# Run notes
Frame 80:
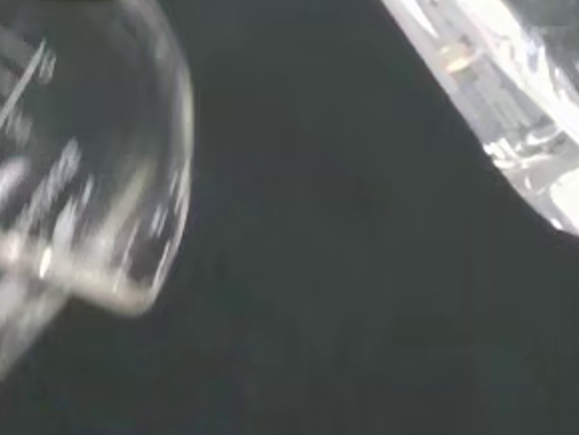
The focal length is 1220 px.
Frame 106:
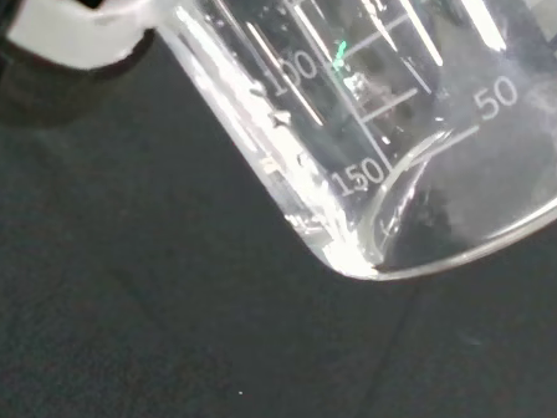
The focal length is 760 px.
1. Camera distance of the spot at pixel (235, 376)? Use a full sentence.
From the lens, the spot at pixel (235, 376) is about 26.2 cm away.
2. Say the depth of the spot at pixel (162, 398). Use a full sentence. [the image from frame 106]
The spot at pixel (162, 398) has a depth from the camera of 23.7 cm.
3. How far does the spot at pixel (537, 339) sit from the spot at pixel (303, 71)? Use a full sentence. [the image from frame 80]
The distance of the spot at pixel (303, 71) from the spot at pixel (537, 339) is about 10.5 cm.
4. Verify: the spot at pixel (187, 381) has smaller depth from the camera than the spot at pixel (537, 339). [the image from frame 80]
Yes.
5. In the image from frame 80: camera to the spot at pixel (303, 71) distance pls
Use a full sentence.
In camera coordinates, the spot at pixel (303, 71) has a depth of 36.2 cm.
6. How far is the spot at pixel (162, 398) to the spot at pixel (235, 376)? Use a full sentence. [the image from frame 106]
The 3D distance between the spot at pixel (162, 398) and the spot at pixel (235, 376) comes to 3.3 cm.
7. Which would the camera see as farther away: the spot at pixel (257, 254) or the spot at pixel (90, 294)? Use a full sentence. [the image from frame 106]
When the spot at pixel (257, 254) and the spot at pixel (90, 294) are compared by camera distance, the farther is the spot at pixel (257, 254).
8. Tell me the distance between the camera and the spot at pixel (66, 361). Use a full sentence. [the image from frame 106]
The distance between the lens and the spot at pixel (66, 361) is 21.9 cm.
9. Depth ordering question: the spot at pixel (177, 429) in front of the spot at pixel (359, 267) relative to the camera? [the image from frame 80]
Yes.
